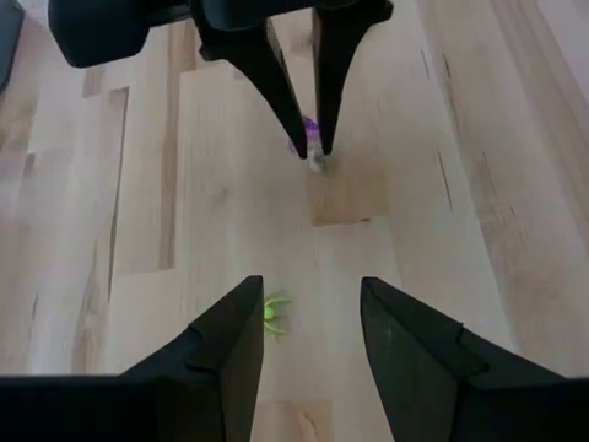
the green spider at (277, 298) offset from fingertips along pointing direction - 3.8 in
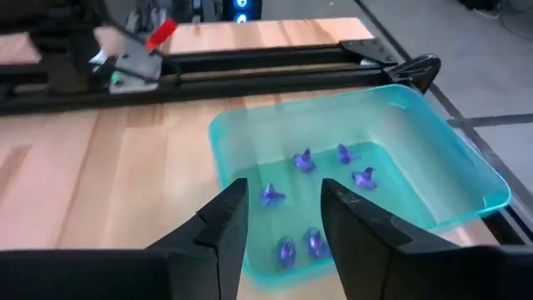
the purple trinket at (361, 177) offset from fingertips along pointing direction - 5.2 in
